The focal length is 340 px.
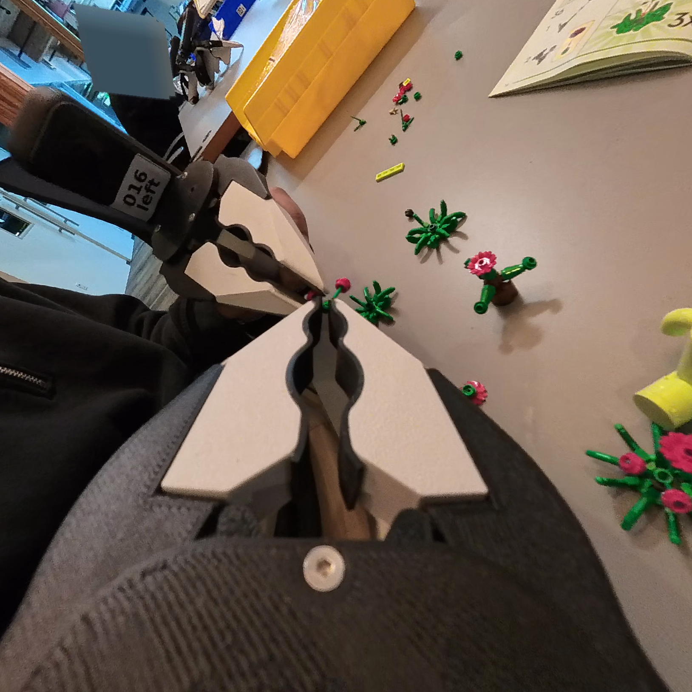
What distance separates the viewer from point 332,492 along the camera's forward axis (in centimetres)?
24.7

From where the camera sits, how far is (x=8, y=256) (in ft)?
10.797

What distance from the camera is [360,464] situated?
0.071 metres

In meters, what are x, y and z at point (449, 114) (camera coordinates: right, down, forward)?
(0.098, -0.221, 0.324)

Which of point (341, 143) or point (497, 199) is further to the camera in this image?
point (341, 143)

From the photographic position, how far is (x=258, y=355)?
9.8 cm

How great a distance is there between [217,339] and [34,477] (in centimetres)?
17.4

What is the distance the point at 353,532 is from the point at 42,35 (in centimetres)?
754.7

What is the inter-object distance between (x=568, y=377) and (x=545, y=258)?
7.5 centimetres

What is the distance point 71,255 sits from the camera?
4.002 metres

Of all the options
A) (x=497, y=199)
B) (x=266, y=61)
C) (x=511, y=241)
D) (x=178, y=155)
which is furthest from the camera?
(x=178, y=155)

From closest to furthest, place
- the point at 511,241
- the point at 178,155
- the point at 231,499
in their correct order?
the point at 231,499 → the point at 511,241 → the point at 178,155

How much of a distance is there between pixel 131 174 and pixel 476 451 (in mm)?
244

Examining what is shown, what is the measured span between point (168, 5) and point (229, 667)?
7.121 metres

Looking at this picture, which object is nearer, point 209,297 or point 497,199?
point 209,297

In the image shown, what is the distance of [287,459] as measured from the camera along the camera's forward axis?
7.0 centimetres

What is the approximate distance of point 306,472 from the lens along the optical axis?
271mm

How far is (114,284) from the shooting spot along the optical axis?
4234 mm

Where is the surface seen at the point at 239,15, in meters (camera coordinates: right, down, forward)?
(-0.526, -1.615, 1.577)

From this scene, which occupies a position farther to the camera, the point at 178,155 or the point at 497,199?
the point at 178,155

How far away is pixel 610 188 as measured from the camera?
0.202 m

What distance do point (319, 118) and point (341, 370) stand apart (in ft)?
1.746

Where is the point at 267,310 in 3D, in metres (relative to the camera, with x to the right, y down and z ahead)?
(-0.041, -0.018, 0.172)
